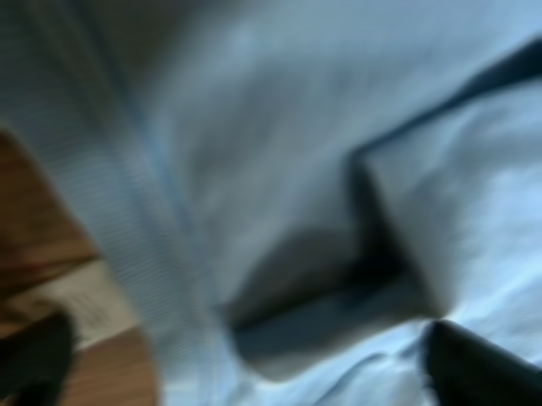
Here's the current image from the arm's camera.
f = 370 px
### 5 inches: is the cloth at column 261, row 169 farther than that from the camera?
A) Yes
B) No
B

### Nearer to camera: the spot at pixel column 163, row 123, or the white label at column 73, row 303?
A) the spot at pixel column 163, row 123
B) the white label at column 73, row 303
A

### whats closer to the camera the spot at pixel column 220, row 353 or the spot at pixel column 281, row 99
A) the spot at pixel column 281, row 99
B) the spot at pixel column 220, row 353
A

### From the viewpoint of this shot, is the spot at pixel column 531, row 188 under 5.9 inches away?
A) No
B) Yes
B

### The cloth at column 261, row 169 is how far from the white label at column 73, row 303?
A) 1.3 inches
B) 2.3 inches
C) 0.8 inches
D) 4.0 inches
B

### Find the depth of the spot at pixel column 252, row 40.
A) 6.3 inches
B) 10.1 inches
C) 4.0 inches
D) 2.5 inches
D

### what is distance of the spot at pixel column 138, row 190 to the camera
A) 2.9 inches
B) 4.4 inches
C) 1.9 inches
A

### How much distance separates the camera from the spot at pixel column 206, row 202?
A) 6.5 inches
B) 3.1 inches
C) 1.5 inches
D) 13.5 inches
B

